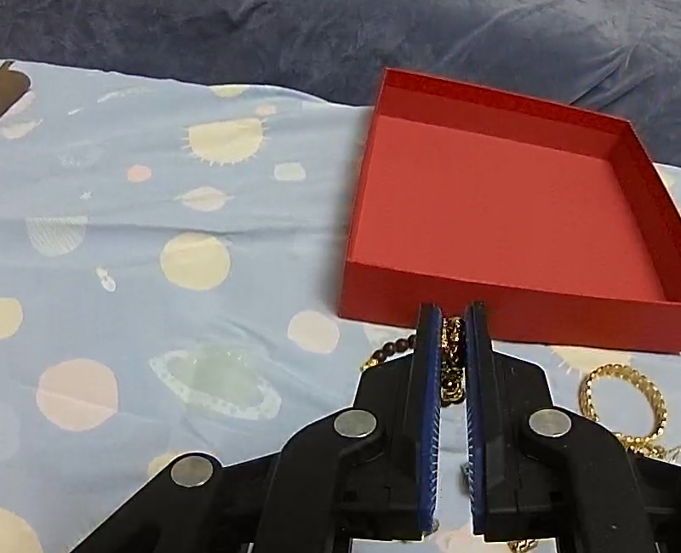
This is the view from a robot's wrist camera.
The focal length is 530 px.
In this image, the depth of the point at column 59, row 511 is roughly 208 millimeters.
The point at column 432, row 196 and the point at column 185, row 445 differ in depth, and the closer of them is the point at column 185, row 445.
The distance between the camera and the point at column 91, row 287 comes out to 297 millimeters.
From where the picture was taken, the point at column 374, row 19 is about 789 millimeters away.
Comparing the point at column 159, row 114 and the point at column 27, row 333, the more distant object is the point at column 159, row 114.
